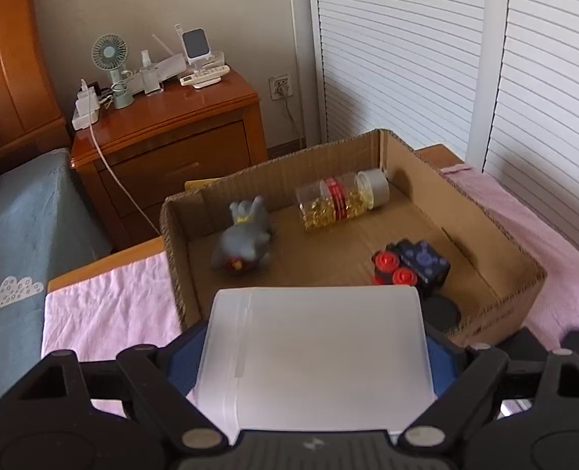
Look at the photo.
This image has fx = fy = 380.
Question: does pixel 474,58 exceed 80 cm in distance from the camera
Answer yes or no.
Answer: No

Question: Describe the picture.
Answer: A gripper holds a white container in front of an open box with a grey toy, a clear jar and a dark toy with red wheels inside, with a wooden nightstand behind.

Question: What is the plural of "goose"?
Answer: Geese

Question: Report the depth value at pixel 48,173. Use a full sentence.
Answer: Seen from the camera, pixel 48,173 lies at a depth of 77.0 cm.

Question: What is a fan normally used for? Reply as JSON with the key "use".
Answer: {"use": "moving air to cool people or a room"}

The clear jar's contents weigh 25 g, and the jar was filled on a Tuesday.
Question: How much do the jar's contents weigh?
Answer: The jar's contents weigh 25 g.

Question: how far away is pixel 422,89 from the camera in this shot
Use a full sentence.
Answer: The z-distance from the camera to pixel 422,89 is 80.2 cm.

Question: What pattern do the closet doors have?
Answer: The white doors have horizontal slats like louvers.

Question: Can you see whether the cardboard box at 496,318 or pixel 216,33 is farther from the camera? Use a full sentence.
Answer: Looking at the cardboard box at 496,318 and pixel 216,33, the one further back is pixel 216,33.

